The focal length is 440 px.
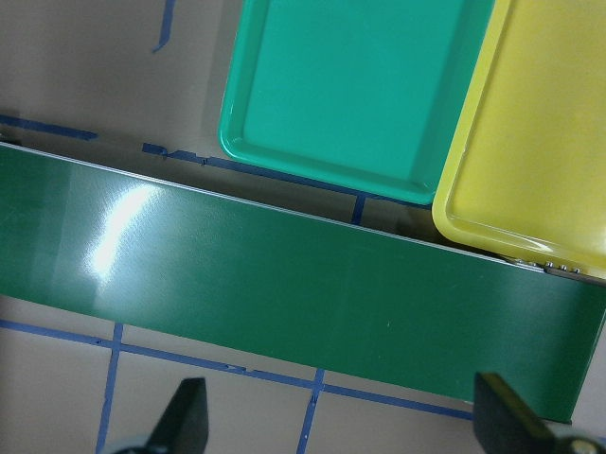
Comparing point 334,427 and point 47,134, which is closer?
point 47,134

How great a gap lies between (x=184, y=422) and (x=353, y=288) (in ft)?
1.069

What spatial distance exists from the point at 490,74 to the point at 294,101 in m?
0.211

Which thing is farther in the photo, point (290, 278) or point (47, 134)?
point (47, 134)

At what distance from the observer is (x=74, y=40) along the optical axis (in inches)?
18.56

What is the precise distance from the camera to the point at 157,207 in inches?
16.81

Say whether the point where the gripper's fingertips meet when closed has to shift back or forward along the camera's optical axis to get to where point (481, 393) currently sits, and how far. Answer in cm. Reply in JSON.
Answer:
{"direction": "back", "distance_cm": 2.1}

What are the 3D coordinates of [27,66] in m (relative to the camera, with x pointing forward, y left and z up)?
(0.477, 0.302, 0.175)

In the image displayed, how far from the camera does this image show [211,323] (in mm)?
443

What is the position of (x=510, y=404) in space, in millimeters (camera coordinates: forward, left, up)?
(122, -57, -49)

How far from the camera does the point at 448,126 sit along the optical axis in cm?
47.1

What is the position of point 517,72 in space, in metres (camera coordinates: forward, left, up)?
(0.467, -0.226, 0.165)

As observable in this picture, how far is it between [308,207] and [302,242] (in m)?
0.076

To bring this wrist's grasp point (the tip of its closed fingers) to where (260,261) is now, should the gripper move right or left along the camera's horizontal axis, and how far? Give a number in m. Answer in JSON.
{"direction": "left", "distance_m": 0.055}

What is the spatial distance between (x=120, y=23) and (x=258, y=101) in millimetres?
168

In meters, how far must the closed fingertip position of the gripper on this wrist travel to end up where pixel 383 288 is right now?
0.283

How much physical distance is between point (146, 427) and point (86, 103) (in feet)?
1.284

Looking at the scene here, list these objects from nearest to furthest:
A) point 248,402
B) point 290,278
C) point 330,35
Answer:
point 290,278, point 330,35, point 248,402

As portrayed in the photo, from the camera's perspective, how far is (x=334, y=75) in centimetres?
47.1

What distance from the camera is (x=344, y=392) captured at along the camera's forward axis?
53.0 cm

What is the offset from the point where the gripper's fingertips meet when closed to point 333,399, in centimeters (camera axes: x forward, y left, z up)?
(37.1, -2.3, -15.1)

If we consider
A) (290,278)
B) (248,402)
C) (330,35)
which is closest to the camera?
(290,278)

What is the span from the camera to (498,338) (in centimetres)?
44.1

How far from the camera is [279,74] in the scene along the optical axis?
47.2 centimetres

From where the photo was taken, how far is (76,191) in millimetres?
426

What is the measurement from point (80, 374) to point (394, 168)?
44.7 centimetres

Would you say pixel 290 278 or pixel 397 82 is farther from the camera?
pixel 397 82
